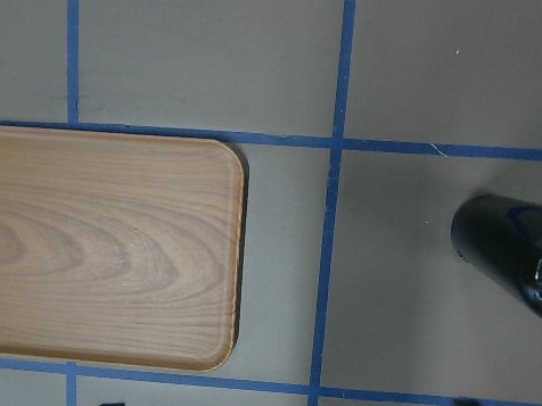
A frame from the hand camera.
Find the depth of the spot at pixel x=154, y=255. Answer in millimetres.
501 millimetres
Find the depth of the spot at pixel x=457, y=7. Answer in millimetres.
472 millimetres
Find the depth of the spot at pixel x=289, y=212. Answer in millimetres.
495 millimetres
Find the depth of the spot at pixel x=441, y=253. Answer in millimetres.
499 millimetres
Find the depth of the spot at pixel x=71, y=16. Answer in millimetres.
476 millimetres
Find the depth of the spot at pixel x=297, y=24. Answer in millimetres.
475 millimetres
